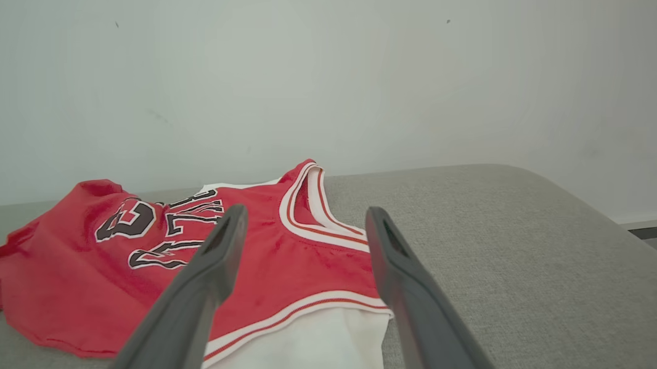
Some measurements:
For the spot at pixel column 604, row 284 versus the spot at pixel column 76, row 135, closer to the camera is the spot at pixel column 604, row 284.
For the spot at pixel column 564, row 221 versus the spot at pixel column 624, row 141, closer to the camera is the spot at pixel column 564, row 221.
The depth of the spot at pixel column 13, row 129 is 532 millimetres.
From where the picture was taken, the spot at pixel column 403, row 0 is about 480 millimetres away.
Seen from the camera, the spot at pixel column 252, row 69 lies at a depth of 514 millimetres.
